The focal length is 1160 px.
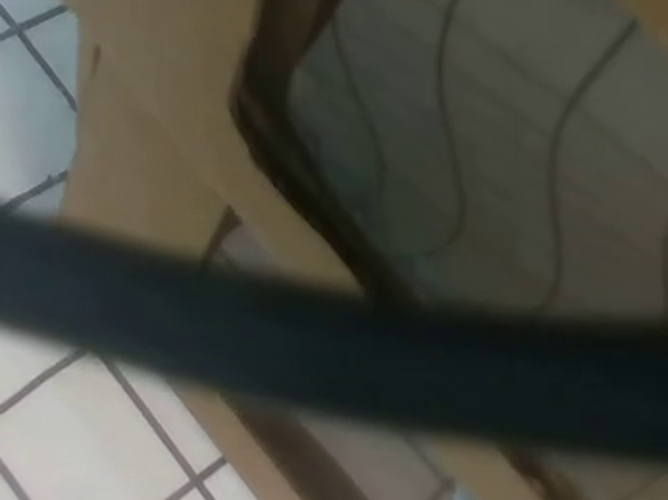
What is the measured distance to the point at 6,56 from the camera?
369 mm

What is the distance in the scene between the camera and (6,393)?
329 mm

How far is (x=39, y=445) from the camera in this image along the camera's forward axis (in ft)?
1.07

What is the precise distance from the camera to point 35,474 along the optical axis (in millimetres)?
322

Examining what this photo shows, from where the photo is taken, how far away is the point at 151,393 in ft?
1.10

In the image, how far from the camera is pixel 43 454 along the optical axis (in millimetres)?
324

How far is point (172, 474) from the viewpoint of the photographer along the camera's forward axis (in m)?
0.33

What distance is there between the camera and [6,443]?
32.4cm

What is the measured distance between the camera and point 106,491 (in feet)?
1.06
